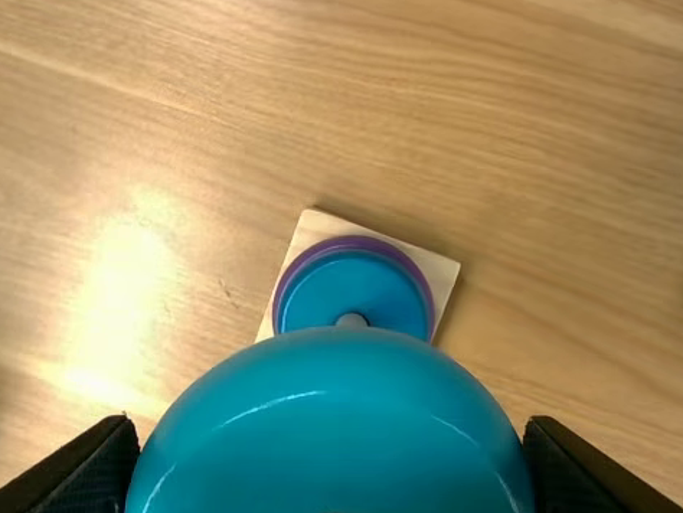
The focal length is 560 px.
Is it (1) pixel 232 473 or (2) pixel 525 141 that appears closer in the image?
(1) pixel 232 473

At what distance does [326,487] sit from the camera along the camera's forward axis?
7.7 cm

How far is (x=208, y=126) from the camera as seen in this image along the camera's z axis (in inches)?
11.59

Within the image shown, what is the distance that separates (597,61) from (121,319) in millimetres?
287

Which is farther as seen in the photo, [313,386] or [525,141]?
[525,141]

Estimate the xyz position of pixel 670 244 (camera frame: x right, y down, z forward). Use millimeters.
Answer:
(173, -7, 295)

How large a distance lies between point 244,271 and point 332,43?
129 mm

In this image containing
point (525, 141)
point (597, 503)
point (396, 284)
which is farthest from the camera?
point (525, 141)

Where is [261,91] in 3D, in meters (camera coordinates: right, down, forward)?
(-0.042, -0.087, 0.292)

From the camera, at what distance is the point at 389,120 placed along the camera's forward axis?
0.956ft

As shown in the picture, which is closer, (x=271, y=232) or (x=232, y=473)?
(x=232, y=473)

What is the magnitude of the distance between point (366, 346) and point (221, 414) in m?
0.023

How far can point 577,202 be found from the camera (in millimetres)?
294

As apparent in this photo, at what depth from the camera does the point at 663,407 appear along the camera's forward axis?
305 millimetres

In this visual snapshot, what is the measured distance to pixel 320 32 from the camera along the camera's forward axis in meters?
0.287

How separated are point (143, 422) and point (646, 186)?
0.985ft

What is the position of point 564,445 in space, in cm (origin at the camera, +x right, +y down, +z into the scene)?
(3.1, 2.6, 7.8)

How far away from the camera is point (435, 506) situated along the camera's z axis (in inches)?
3.11

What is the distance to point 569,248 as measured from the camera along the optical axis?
0.973 feet

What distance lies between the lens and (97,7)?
28.9 centimetres

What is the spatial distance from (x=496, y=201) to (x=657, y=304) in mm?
102

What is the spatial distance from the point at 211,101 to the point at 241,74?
0.071ft

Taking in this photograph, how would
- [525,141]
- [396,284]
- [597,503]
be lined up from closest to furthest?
1. [597,503]
2. [396,284]
3. [525,141]
